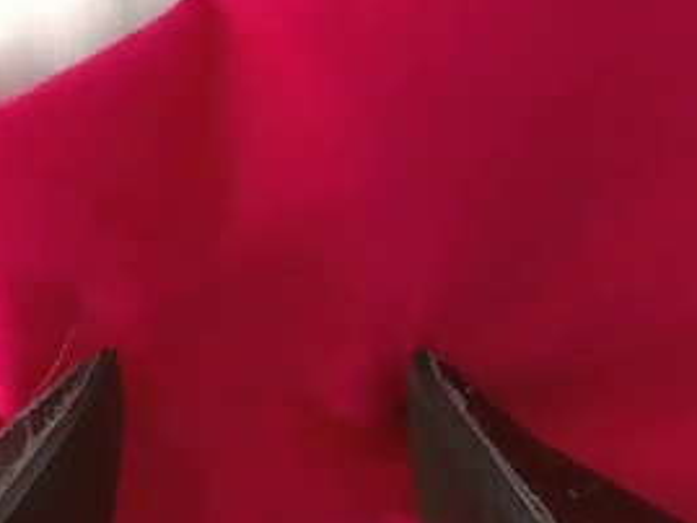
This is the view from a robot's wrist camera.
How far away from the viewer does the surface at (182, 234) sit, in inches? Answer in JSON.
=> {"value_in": 5.8}
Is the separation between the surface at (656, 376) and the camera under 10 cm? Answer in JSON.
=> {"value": false}
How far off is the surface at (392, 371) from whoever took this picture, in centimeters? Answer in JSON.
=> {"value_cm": 14.6}
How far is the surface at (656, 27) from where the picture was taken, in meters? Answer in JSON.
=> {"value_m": 0.124}
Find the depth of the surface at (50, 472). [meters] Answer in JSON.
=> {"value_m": 0.101}
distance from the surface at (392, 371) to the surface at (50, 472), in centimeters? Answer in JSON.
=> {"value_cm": 5.8}
